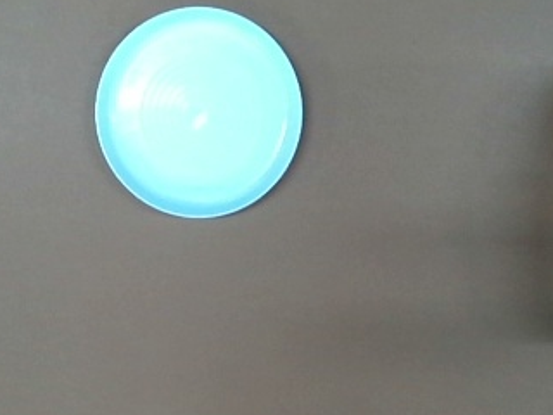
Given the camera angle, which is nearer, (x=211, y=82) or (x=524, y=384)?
(x=211, y=82)

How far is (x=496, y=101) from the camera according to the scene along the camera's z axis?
62.6 centimetres

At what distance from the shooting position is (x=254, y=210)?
24.73 inches

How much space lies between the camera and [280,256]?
24.89 inches

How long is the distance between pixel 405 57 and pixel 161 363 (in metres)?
0.36

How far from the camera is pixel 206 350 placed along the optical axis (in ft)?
2.09

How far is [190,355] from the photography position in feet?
2.09

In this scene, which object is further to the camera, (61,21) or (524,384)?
(524,384)

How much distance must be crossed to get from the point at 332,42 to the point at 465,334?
30.0 cm

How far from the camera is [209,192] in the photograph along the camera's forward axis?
2.025ft

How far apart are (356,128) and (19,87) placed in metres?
0.31

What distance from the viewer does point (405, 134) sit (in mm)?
626

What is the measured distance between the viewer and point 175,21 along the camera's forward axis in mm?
597

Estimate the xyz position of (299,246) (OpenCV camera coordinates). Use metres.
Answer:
(0.021, 0.037, 0.632)

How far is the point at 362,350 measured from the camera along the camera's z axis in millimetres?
642

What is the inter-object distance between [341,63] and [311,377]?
29.6 cm

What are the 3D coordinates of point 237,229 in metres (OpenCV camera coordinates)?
(-0.037, 0.021, 0.629)

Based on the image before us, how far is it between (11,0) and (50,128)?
12.0cm

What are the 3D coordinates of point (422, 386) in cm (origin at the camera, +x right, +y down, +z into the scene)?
(14.0, 17.3, 64.6)

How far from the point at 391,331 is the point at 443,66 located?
0.25 meters
